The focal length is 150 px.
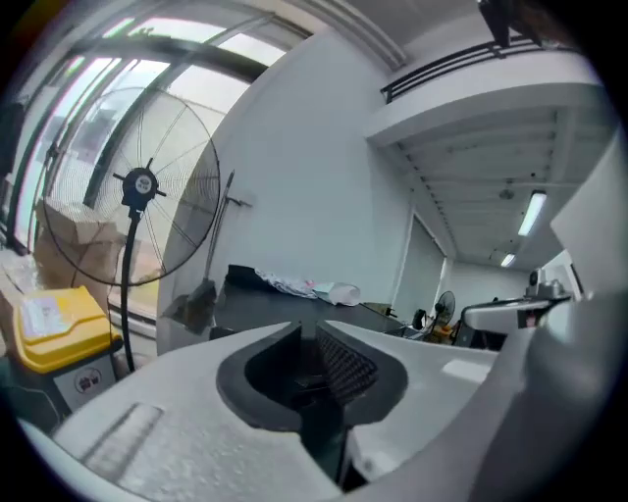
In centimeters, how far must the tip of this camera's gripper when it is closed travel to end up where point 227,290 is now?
37.0

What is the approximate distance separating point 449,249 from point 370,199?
4159 millimetres

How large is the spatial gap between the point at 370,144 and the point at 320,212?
1090 millimetres

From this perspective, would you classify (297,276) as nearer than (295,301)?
No

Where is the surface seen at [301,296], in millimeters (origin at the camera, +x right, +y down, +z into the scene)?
(-36, 178, 533)

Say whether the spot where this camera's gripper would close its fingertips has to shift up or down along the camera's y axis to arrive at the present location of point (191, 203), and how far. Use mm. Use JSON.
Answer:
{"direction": "up", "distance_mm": 317}

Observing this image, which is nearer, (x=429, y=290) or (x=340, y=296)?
(x=340, y=296)

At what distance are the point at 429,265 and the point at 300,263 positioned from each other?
3.413 metres

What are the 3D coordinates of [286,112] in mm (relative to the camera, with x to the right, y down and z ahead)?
(-199, -1075, 912)

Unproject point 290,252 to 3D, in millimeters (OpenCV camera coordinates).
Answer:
(-146, 27, 1049)

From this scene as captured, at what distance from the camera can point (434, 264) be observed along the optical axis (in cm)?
316.3

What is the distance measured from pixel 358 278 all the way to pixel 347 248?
1.157 ft

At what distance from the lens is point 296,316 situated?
34.9 cm

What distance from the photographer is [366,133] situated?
135.6cm

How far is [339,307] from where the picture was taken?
524 millimetres

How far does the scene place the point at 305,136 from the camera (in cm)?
101.8

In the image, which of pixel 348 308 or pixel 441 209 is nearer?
pixel 348 308

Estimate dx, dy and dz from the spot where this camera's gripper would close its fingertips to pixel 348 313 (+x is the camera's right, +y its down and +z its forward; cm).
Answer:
(12.2, 17.1, 37.2)

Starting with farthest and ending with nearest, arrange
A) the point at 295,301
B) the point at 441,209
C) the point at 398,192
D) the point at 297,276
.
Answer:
the point at 441,209 > the point at 398,192 > the point at 297,276 > the point at 295,301

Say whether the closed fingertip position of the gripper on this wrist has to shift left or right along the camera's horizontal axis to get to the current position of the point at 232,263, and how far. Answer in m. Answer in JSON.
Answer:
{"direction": "left", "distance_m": 0.502}

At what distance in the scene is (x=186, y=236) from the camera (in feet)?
2.316

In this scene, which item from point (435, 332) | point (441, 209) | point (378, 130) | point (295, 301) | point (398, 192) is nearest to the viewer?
point (295, 301)

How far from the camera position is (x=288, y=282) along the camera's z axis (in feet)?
1.777

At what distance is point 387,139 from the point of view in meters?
1.280

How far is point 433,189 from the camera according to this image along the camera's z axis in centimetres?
201.2

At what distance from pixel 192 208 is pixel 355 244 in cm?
130.0

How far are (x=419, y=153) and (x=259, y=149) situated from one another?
1.971m
